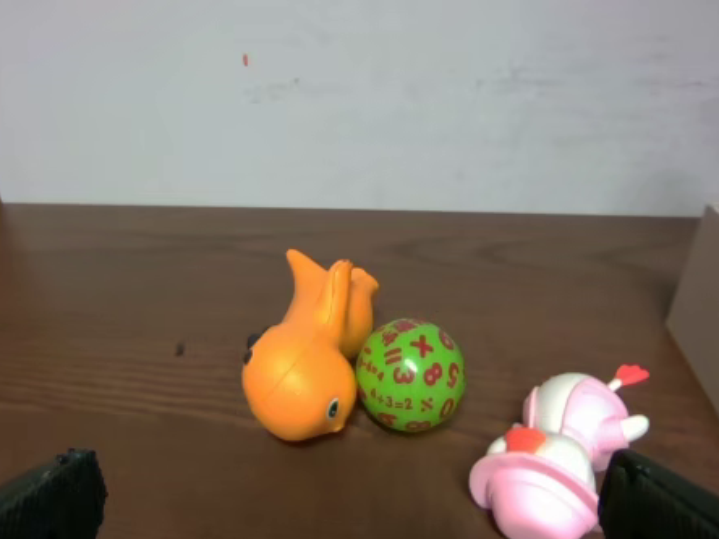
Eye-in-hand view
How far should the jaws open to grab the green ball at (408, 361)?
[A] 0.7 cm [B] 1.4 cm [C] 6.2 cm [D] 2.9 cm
[C] 6.2 cm
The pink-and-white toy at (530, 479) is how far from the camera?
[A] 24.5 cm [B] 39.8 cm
[A] 24.5 cm
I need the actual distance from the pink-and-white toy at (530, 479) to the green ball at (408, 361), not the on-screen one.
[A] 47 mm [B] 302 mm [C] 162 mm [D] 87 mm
[D] 87 mm
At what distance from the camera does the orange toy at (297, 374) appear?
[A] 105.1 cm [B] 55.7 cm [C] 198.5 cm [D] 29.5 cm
[D] 29.5 cm
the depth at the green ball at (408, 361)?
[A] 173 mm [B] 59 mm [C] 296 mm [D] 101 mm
[C] 296 mm
